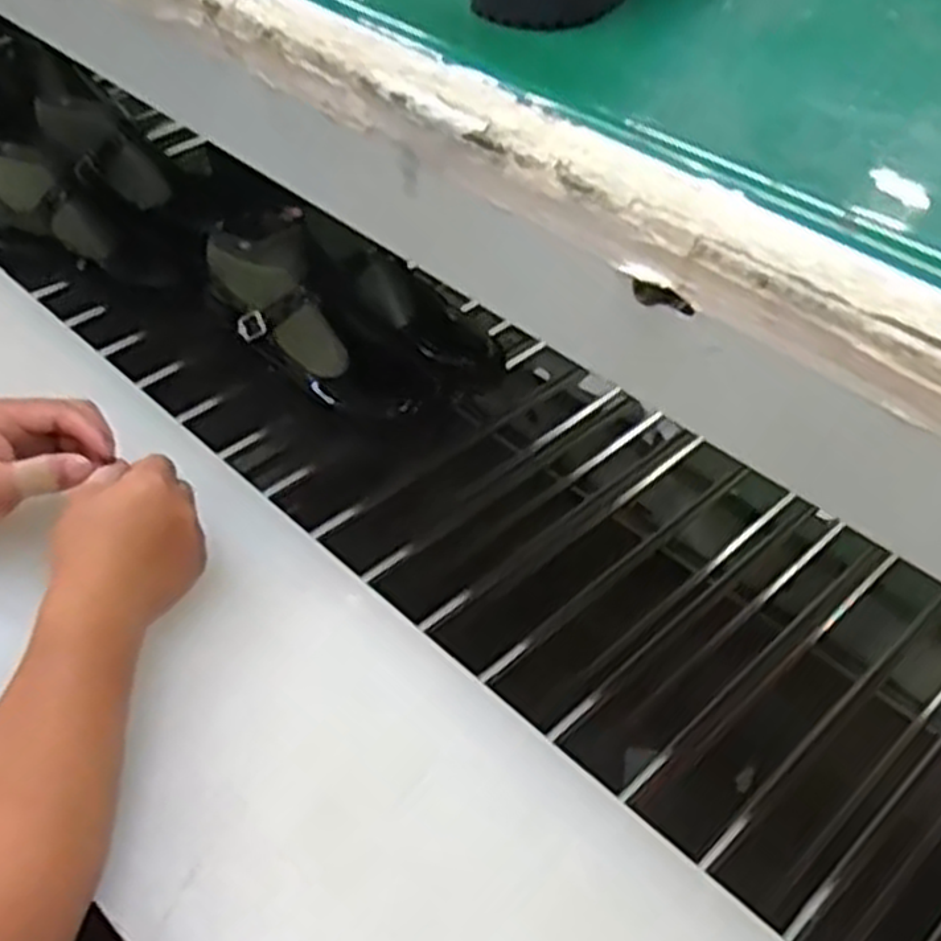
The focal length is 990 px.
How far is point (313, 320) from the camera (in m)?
0.802
